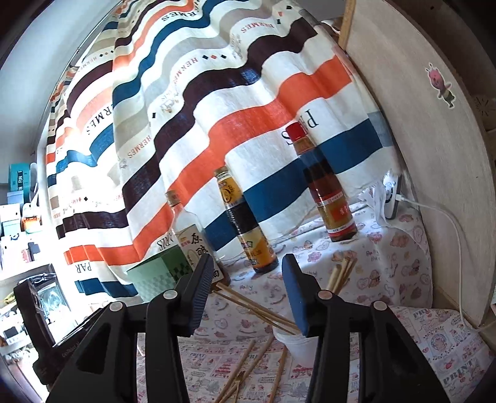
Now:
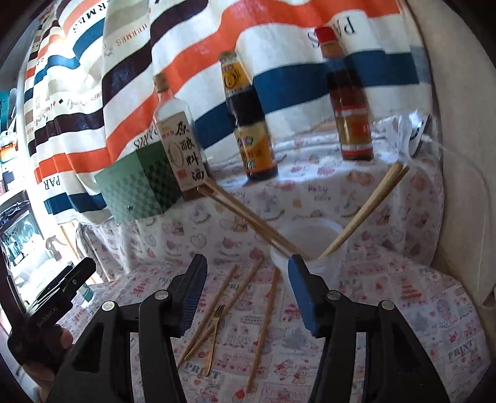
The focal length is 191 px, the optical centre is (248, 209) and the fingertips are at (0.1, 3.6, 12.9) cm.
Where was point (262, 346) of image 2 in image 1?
[274, 397]
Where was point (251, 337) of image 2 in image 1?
[266, 392]
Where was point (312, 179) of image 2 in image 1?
[303, 267]
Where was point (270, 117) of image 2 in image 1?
[262, 225]
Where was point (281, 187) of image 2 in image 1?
[279, 277]
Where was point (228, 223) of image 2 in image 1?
[243, 308]
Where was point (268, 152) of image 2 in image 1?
[267, 250]
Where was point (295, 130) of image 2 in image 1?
[283, 232]
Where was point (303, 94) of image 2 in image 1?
[285, 198]
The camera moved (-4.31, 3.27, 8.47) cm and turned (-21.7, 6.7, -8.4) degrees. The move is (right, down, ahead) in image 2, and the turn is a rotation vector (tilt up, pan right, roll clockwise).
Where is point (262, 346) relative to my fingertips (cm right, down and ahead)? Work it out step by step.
Match in image 1: (274, 397)
Lens distortion: too large to triangulate
Depth by eye ≈ 19.9 cm
Right of the camera ≈ 1.9 cm
Down from the camera ≈ 17.7 cm
From the fingertips = (right, down, depth) - fingertips = (1.9, 17.7, 19.9) - (0.1, 3.6, 12.9) = (1.8, 14.1, 7.0) cm
Is that point where the fingertips would close? no
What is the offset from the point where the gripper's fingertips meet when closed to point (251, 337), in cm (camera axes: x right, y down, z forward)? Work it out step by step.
Match in image 1: (266, 392)
Lens distortion: too large to triangulate
Depth by eye ≈ 21.6 cm
Right of the camera ≈ 0.5 cm
Down from the camera ≈ 17.4 cm
From the fingertips = (right, down, depth) - fingertips = (0.5, 17.4, 21.6) - (0.1, 3.6, 12.9) = (0.4, 13.8, 8.7) cm
Is that point where the fingertips would close? no
